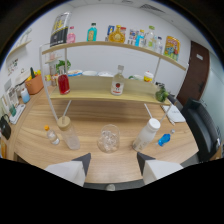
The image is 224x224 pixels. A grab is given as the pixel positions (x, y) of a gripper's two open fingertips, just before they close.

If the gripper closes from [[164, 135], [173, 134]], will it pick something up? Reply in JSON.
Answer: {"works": true}

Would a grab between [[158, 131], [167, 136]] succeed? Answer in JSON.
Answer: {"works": false, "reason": "finger_hits_object"}

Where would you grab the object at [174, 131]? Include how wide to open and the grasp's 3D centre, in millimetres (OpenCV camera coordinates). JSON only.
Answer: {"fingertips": [[166, 131], [172, 138]], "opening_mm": 41, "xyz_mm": [240, 94, 300]}

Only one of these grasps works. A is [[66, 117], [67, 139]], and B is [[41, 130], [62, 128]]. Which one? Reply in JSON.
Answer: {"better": "A", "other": "finger_hits_object"}

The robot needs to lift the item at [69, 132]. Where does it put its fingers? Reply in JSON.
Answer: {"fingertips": [[56, 133], [76, 124]]}

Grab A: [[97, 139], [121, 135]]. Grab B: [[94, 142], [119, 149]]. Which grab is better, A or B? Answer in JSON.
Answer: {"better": "A", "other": "slips"}

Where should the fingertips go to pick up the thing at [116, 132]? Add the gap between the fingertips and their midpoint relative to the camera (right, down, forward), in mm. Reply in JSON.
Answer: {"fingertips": [[96, 136], [122, 141]], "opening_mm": 90, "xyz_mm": [-9, 91, 291]}

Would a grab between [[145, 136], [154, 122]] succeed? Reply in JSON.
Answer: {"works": true}

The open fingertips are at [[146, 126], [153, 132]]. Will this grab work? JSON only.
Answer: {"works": false, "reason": "too_narrow"}

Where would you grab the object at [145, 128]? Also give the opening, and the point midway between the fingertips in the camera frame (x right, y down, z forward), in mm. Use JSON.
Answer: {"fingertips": [[142, 124], [157, 136]], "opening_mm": 64, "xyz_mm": [116, 54, 245]}

